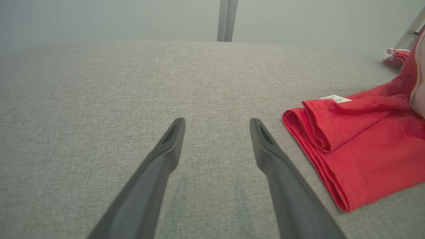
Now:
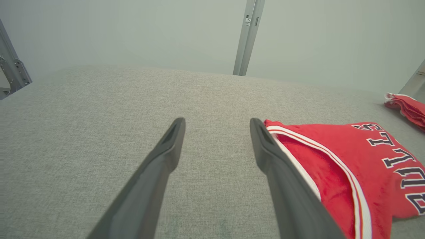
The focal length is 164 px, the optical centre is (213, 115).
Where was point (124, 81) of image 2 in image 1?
[78, 58]
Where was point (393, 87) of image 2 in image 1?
[386, 46]
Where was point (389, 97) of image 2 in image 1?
[389, 53]
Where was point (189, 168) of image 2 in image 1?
hidden
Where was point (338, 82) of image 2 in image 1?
[330, 44]
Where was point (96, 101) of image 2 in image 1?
[40, 86]
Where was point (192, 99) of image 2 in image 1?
[163, 72]
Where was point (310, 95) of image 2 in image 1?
[305, 56]
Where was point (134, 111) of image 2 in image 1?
[87, 93]
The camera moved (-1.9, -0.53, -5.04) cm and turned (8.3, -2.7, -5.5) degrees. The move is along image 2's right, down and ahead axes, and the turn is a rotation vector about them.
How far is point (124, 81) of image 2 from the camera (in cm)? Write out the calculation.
Match in image 1: (78, 58)
Lens distortion: too large to triangulate
Estimated depth: about 32.9 cm
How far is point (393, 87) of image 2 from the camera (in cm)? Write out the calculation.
Match in image 1: (386, 46)
Lens distortion: too large to triangulate
Estimated depth: about 91.3 cm
